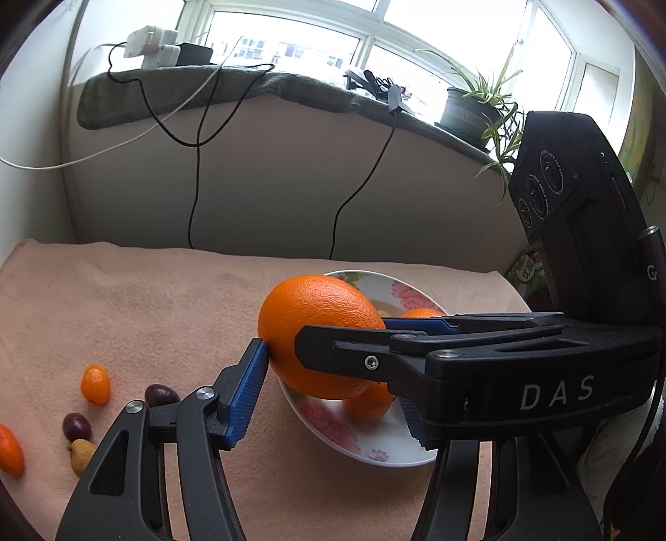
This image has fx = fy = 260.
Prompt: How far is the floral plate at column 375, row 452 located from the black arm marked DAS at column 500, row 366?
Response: About 121 millimetres apart.

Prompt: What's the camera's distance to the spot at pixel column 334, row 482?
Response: The camera is 126 millimetres from the spot at pixel column 334, row 482.

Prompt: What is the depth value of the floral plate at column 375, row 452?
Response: That's 126 millimetres.

